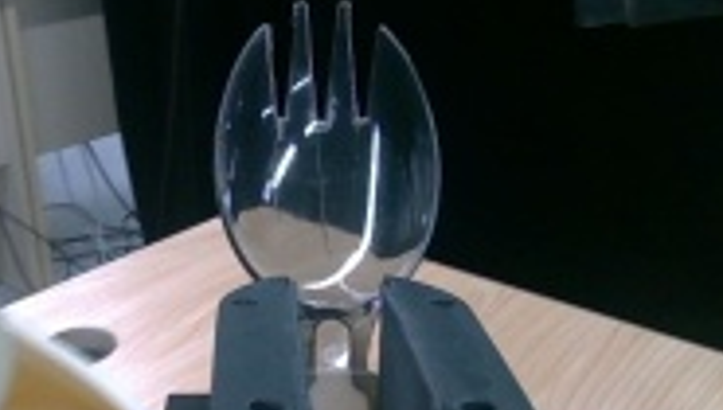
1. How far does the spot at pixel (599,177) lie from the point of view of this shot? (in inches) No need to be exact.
About 40 in.
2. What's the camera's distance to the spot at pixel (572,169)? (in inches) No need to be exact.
About 41 in.
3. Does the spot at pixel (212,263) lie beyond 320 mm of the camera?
Yes.
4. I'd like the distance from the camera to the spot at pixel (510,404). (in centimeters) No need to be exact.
About 8 cm.
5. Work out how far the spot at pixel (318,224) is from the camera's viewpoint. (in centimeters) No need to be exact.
About 15 cm.
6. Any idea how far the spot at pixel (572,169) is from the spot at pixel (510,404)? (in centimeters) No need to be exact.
About 100 cm.
